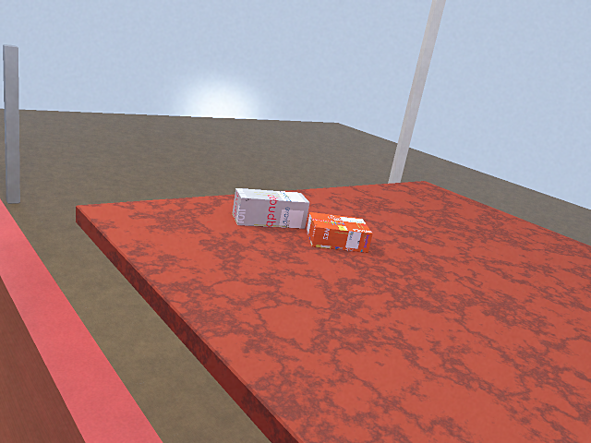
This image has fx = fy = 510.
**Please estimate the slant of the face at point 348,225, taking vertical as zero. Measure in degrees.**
89

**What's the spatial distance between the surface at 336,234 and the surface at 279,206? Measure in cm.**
10.8

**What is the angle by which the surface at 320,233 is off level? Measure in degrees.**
90

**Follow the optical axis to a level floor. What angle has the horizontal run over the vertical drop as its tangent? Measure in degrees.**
70

